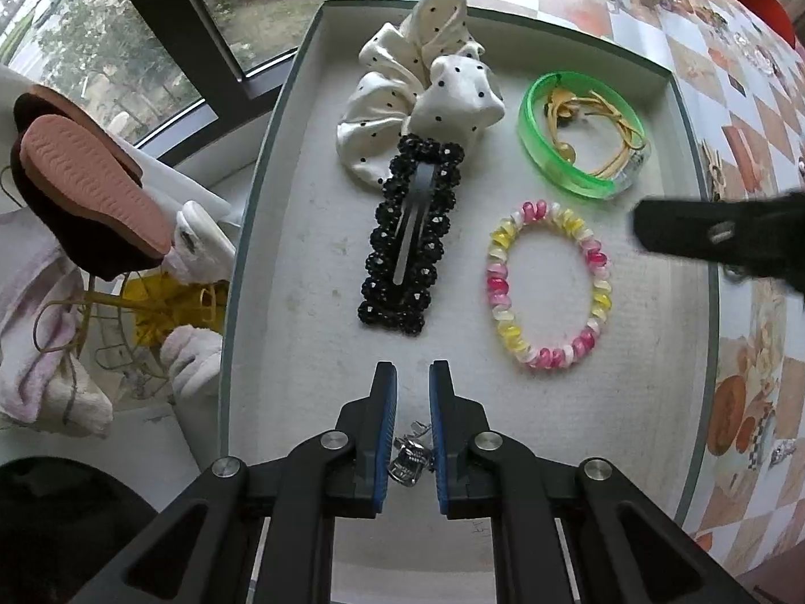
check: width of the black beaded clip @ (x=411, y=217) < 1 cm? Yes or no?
No
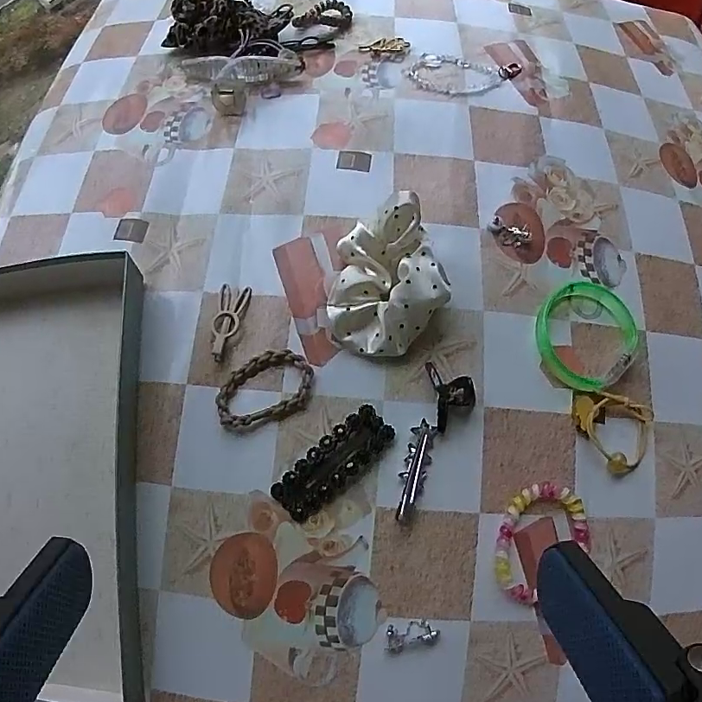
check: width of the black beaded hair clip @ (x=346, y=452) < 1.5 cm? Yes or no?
No
